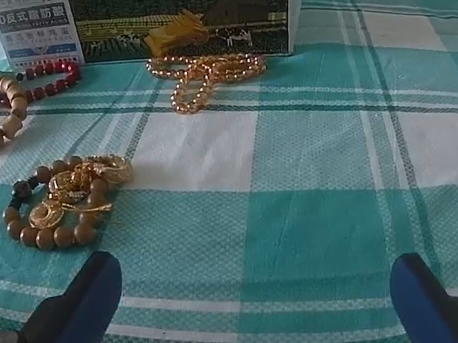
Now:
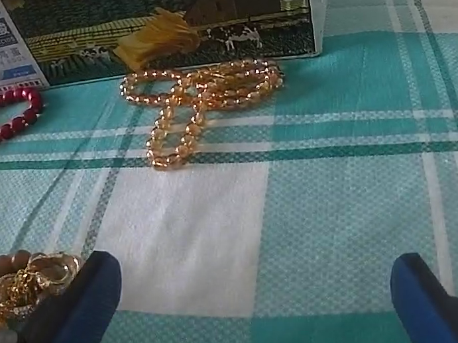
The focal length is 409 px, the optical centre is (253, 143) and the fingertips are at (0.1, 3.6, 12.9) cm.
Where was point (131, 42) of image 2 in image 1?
[159, 33]
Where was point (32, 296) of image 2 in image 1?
[88, 183]
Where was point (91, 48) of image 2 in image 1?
[127, 35]
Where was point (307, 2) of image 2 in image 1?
[286, 16]
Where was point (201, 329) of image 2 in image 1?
[215, 198]
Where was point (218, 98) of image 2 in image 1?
[221, 74]
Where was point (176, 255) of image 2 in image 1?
[196, 158]
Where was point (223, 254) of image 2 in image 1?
[228, 158]
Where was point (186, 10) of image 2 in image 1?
[203, 13]
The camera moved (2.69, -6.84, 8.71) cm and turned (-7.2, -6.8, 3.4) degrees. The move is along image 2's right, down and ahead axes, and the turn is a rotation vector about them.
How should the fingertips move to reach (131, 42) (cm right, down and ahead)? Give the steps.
Match in image 1: (159, 33)
Lens distortion: small
Without the rotation = (159, 33) rotated by (7.2, 6.8, -3.4) degrees = (198, -17)
Disparity in x = 198 - 131 = 67 px
Pixels from centre = 198 - 253 = -55 px
Depth = (focal length · move right - pixels from centre · move ahead) / disparity = (409 · 2.69 - (-55) · 8.71) / 67 = (1100.21 - (-479.05)) / 67 = 1579.26 / 67 = 23.6 cm
Right of the camera ≈ -7.4 cm
Down from the camera ≈ -6.1 cm
Offset = (right, down, depth) - fingertips = (-7.4, -6.1, 23.6) - (0.1, 3.6, 12.9) = (-7.5, -9.7, 10.7) cm
Would the fingertips close on that exact spot? no
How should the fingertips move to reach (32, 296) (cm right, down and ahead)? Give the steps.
Match in image 1: (88, 183)
Lens distortion: too large to triangulate
Depth by eye ≈ 15.0 cm
Right of the camera ≈ -9.6 cm
Down from the camera ≈ 6.7 cm
Offset = (right, down, depth) - fingertips = (-9.6, 6.7, 15.0) - (0.1, 3.6, 12.9) = (-9.7, 3.1, 2.1) cm
Would the fingertips close on that exact spot? no
